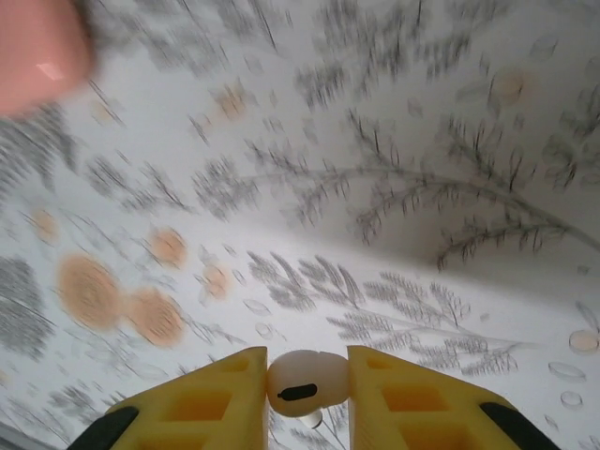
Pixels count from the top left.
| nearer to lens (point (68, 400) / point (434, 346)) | point (434, 346) |
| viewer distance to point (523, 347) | 0.129m |
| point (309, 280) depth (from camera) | 0.148m |
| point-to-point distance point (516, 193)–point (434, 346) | 0.063m |
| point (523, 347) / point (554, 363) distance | 0.011m |
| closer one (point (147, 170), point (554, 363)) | point (554, 363) |
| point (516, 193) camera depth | 0.120m |
